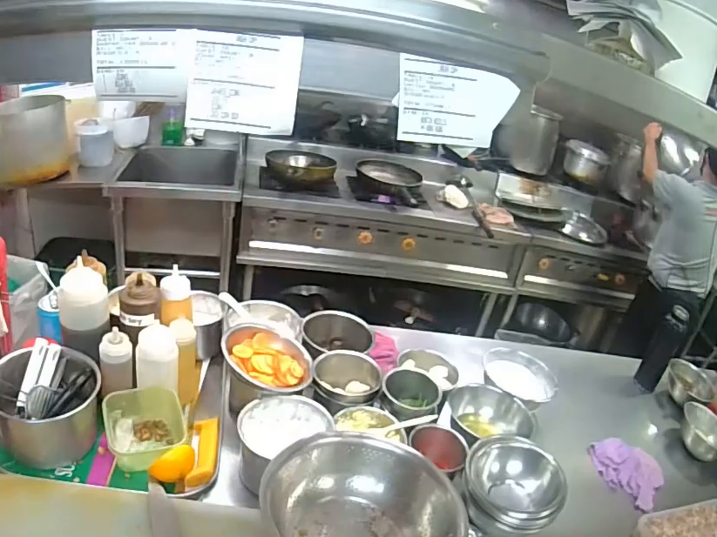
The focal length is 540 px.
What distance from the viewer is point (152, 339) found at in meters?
0.740

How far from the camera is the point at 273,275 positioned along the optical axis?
7.307 feet

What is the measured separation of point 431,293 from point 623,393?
1312mm

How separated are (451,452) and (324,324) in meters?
0.352

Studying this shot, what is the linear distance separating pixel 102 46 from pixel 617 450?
1.090m

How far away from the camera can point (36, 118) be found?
5.087 feet

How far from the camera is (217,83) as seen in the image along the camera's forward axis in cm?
36.7

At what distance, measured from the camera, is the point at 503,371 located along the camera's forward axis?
1014mm

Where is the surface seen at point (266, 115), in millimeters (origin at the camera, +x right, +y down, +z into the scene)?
(-62, -113, 382)

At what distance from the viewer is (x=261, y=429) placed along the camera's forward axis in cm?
76.1

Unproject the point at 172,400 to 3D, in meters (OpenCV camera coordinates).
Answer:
(-0.275, 0.197, 0.748)

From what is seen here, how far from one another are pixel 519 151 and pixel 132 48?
231.9cm

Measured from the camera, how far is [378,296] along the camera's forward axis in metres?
2.532

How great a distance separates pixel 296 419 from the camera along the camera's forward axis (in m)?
0.794

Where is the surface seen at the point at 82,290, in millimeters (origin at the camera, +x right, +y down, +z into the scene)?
(-403, 28, 712)

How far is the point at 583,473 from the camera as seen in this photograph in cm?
91.5
